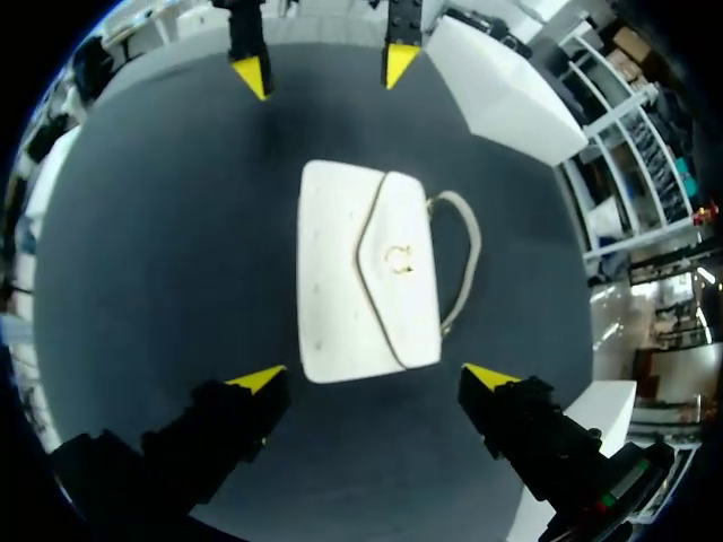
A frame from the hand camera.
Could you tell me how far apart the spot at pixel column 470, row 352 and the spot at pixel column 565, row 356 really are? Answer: roughly 27.5 cm
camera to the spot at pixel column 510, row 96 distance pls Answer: roughly 27.2 cm
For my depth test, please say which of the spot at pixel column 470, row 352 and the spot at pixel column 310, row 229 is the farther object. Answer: the spot at pixel column 470, row 352
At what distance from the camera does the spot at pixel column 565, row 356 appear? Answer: roughly 35.3 cm
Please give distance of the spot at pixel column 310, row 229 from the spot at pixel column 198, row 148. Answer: roughly 23.6 cm
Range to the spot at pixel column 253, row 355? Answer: roughly 21.6 cm
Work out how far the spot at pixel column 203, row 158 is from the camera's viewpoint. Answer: roughly 22.8 cm
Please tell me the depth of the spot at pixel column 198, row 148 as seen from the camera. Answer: roughly 22.7 cm
